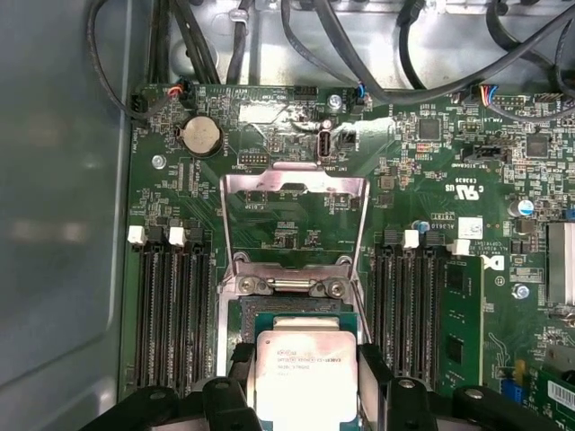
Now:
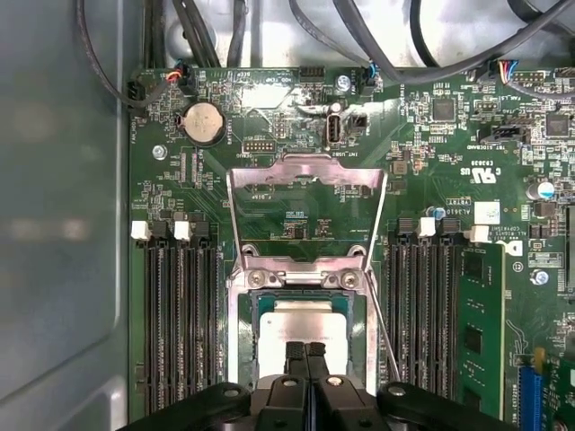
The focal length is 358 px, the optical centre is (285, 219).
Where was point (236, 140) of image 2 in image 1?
[232, 152]
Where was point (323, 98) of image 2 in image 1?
[316, 115]
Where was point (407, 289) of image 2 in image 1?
[392, 300]
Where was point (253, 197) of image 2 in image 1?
[246, 207]
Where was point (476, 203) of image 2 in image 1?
[460, 218]
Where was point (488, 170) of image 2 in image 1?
[471, 187]
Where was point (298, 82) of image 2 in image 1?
[293, 99]
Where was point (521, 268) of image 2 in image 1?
[503, 282]
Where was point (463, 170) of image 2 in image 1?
[447, 186]
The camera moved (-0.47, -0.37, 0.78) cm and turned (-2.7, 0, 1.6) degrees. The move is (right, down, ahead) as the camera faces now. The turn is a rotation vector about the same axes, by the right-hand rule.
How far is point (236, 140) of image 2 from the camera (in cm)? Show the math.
In image 1: (232, 152)
Lens distortion: small
Corrected for the turn = (232, 152) rotated by (2.7, 0, -1.6) degrees = (229, 136)
Disparity in x = 229 − 236 = -7 px, too small to triangulate
Depth by eye ≈ 18.4 cm
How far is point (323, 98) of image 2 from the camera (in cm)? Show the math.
In image 1: (316, 115)
Lens distortion: small
Corrected for the turn = (316, 115) rotated by (2.7, 0, -1.6) degrees = (313, 96)
Disparity in x = 313 − 323 = -10 px
Pixels from centre = 313 − 285 = 28 px
Depth = (focal length × move right − pixels from centre × move ahead) ÷ disparity = (358 × (-0.47) − 28 × 0.78) ÷ (-10) = (-168.26 − 21.84) ÷ (-10) = -190.1 ÷ (-10) = 19.0 cm
